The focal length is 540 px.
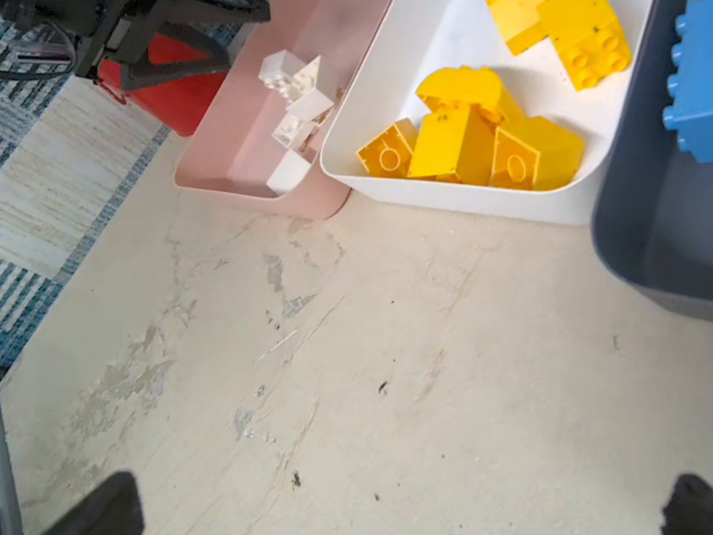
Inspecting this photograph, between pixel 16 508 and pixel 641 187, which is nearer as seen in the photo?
pixel 641 187

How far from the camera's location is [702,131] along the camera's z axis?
0.198 meters

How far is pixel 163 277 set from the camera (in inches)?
19.38

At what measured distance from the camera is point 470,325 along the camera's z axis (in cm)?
26.7

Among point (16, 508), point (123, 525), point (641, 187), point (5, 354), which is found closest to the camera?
point (123, 525)

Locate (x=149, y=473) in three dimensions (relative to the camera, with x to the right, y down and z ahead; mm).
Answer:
(-133, 123, 389)

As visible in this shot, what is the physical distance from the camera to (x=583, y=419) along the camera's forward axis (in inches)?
8.50

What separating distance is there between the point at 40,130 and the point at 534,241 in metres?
0.587

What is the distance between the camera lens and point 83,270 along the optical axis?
61.5 centimetres

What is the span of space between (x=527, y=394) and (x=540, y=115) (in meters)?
0.130

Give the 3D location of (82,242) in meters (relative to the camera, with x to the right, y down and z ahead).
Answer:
(-0.328, -0.034, 0.694)

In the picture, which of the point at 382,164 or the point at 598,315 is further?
the point at 382,164

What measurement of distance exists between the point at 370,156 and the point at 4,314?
546 mm

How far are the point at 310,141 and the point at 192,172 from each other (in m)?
0.132

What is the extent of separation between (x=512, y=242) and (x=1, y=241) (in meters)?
0.606

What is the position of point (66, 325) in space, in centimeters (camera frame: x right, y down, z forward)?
(-28.4, 4.9, 58.0)

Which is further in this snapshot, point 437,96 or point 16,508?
point 16,508

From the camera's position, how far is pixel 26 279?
0.675m

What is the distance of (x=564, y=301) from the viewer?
23.9cm

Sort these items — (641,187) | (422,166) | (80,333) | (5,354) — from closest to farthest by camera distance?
(641,187)
(422,166)
(80,333)
(5,354)

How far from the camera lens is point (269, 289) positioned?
0.385 metres

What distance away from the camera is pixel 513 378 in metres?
0.242
